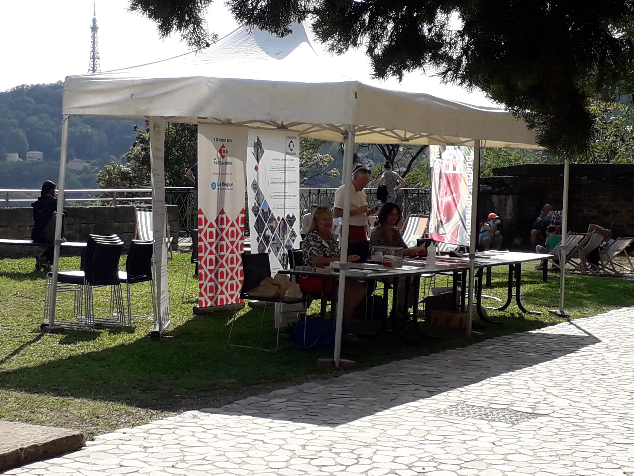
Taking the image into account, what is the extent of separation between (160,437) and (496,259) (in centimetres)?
581

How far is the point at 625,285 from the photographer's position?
47.7 ft

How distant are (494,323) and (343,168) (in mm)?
3687

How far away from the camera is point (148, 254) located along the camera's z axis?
9.29 metres

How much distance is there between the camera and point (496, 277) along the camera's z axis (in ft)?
49.9

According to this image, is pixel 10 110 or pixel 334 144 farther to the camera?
pixel 10 110

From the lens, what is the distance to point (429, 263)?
8995 millimetres

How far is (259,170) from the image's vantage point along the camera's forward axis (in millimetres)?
10096

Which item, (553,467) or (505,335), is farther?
(505,335)

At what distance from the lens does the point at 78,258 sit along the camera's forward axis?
15.6m

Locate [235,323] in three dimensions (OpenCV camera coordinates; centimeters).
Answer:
(-85, 89, 961)

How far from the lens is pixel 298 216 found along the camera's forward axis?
10.8m

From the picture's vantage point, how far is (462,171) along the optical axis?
12.7m

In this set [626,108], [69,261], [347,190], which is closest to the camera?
[626,108]

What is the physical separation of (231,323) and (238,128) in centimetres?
219

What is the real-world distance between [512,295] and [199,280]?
486 centimetres

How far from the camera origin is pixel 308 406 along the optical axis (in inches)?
240

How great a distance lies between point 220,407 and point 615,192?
16070 mm

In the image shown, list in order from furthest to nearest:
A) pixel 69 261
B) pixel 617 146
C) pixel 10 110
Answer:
1. pixel 10 110
2. pixel 617 146
3. pixel 69 261

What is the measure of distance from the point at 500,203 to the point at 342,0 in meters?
16.9

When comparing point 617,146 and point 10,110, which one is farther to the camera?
point 10,110

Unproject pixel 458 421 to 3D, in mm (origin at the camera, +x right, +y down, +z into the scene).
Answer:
(883, 1144, 5824)

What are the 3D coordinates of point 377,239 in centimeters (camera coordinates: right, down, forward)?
(64, 1, 976)
